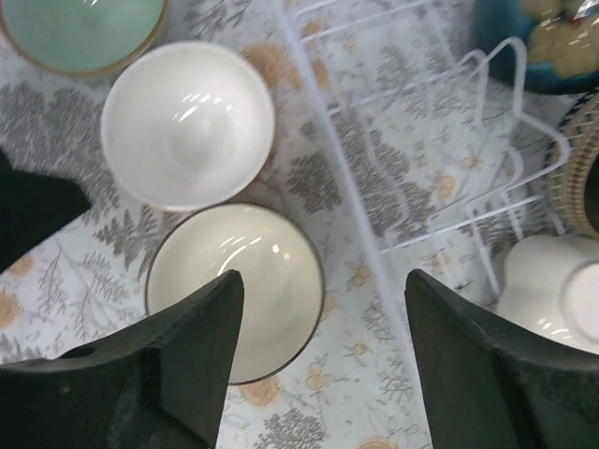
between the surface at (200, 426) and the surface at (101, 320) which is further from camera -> the surface at (101, 320)
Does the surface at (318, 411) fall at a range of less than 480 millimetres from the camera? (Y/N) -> Y
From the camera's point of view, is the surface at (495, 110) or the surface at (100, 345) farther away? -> the surface at (495, 110)
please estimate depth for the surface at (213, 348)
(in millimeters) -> 113 millimetres
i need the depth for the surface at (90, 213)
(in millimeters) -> 335 millimetres
